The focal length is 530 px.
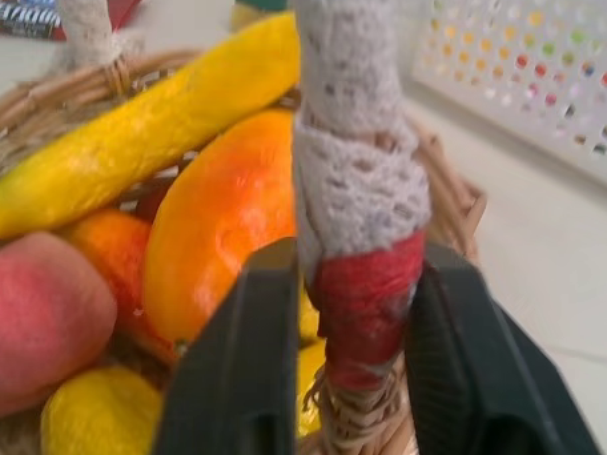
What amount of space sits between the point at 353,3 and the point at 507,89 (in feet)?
1.080

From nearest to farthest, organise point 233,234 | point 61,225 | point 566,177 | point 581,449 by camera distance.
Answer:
point 581,449 < point 233,234 < point 61,225 < point 566,177

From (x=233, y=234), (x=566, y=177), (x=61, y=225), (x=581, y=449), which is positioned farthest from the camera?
(x=566, y=177)

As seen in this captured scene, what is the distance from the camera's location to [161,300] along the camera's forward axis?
0.156 metres

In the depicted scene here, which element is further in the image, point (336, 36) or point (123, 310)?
point (123, 310)

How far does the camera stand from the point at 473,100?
1.245 ft

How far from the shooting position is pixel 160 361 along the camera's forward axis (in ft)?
0.646

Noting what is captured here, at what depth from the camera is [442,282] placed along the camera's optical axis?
0.241 ft

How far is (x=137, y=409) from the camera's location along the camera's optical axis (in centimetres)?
16.9

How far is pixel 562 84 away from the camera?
1.063 feet

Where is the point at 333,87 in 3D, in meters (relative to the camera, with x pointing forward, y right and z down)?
(0.065, 0.004, -0.017)

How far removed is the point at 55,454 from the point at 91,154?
0.105 metres

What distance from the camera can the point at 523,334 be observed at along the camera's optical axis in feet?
0.217

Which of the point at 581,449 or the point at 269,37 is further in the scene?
the point at 269,37

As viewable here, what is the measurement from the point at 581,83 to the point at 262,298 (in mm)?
315

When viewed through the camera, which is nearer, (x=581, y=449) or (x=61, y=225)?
(x=581, y=449)

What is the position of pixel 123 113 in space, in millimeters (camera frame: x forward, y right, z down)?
(208, -71, -45)

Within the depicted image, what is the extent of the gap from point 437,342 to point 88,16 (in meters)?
0.204

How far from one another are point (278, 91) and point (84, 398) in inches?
5.22

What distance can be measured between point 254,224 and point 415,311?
90mm

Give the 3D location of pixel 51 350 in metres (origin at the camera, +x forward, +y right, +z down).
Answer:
(0.171, -0.081, 0.040)

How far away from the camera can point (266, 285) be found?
0.074 m

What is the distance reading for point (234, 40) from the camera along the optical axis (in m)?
0.208
